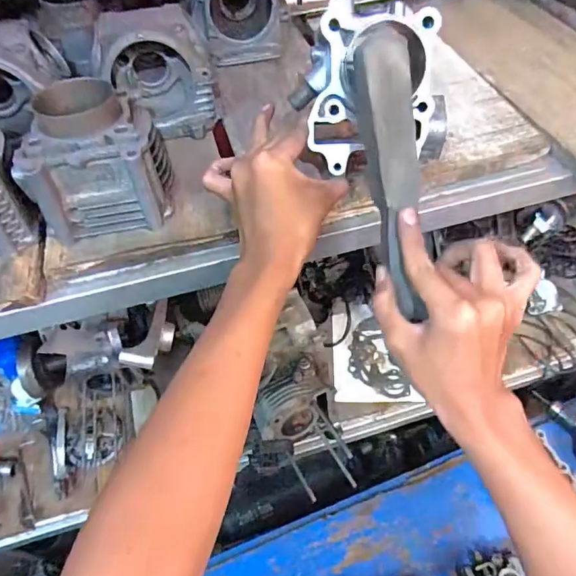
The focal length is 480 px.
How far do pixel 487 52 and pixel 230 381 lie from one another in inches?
21.78

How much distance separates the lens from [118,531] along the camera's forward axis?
26.6 centimetres

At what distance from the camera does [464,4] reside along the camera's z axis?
693mm

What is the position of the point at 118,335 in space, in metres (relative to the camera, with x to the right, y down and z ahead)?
(-0.272, 0.076, 0.772)

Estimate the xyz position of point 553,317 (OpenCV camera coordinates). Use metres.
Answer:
(0.562, 0.062, 1.002)

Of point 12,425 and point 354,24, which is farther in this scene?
point 12,425

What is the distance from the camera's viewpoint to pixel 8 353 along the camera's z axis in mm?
888

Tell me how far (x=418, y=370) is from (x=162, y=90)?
15.15 inches

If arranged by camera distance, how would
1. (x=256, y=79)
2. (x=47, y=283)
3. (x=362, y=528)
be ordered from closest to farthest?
(x=47, y=283), (x=256, y=79), (x=362, y=528)

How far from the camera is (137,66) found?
506 millimetres

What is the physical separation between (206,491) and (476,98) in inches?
18.89

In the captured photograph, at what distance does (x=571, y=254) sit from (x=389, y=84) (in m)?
0.91

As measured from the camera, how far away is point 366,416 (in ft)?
3.08

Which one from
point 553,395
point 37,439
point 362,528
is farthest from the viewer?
point 553,395

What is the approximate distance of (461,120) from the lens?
0.51m

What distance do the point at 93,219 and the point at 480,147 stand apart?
372mm

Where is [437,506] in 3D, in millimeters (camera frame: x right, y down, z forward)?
(266, 389, 843)

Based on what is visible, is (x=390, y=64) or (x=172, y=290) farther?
(x=172, y=290)

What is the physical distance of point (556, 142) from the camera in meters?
0.48

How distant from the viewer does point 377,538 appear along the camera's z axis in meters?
0.81

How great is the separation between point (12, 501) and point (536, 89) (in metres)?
1.01

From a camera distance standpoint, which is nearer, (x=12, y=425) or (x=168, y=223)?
(x=168, y=223)

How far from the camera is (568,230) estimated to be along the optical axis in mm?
1066
